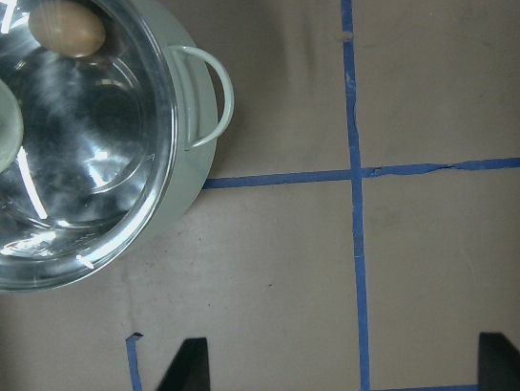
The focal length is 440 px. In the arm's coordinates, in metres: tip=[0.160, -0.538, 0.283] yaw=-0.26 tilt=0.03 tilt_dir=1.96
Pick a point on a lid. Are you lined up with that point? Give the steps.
Lid: at (88, 97)
Going straight down, the gripper lands at: (325, 217)
Offset right in the picture ≈ -0.206 m
Offset up in the picture ≈ 0.119 m
Picture right, in the arm's axes = (cos(yaw), sin(yaw)) = (cos(-0.26), sin(-0.26)) = (0.966, -0.257)
Picture up, in the arm's axes = (-sin(yaw), cos(yaw)) = (0.257, 0.966)
Move = offset right × picture right + offset up × picture up = -0.206 × (0.966, -0.257) + 0.119 × (0.257, 0.966) = (-0.168, 0.168) m
New position = tip + move = (0.160, -0.538) + (-0.168, 0.168) = (-0.008, -0.370) m
Distance to move = √((-0.168)² + 0.168²) = 0.238 m
Lined up (within 0.02 m)? 0.238 ≥ 0.02, so no
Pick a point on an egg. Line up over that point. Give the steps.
Egg: at (67, 27)
Going straight down, the gripper lands at: (325, 217)
Offset right in the picture ≈ -0.202 m
Offset up in the picture ≈ 0.171 m
Picture right, in the arm's axes = (cos(yaw), sin(yaw)) = (cos(-0.26), sin(-0.26)) = (0.966, -0.257)
Picture up, in the arm's axes = (-sin(yaw), cos(yaw)) = (0.257, 0.966)
Move = offset right × picture right + offset up × picture up = -0.202 × (0.966, -0.257) + 0.171 × (0.257, 0.966) = (-0.151, 0.217) m
New position = tip + move = (0.160, -0.538) + (-0.151, 0.217) = (0.009, -0.321) m
Distance to move = √((-0.151)² + 0.217²) = 0.264 m
Lined up before the move (within 0.02 m)? 0.264 ≥ 0.02, so no
